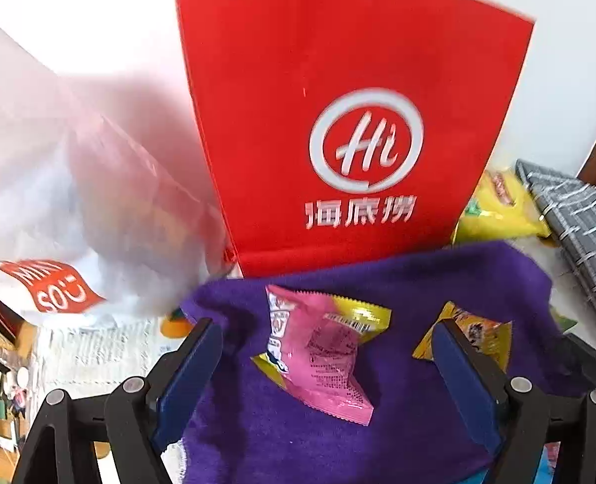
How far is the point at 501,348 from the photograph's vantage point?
20.1cm

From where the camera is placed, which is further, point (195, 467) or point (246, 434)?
point (246, 434)

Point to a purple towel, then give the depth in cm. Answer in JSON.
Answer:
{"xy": [332, 456], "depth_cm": 19.5}

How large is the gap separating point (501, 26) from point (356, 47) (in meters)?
0.10

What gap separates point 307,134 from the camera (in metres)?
0.19

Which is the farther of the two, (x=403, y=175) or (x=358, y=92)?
(x=403, y=175)

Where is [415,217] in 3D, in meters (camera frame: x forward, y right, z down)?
(0.262, 0.105, -0.022)

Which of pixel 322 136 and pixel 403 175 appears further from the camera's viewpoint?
pixel 403 175

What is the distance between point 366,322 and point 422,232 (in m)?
0.12

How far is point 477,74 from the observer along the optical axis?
15.8 centimetres

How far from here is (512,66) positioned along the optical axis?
150 mm

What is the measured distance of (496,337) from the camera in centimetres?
19.8

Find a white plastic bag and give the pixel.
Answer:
[34,193]

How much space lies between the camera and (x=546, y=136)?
1.145 feet

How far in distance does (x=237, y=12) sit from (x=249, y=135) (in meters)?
0.08

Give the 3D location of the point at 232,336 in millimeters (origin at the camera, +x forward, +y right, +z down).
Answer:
(252, -58, 81)

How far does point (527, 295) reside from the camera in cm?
25.2

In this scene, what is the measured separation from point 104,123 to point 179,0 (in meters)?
0.12

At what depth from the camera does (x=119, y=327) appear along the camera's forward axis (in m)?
0.28
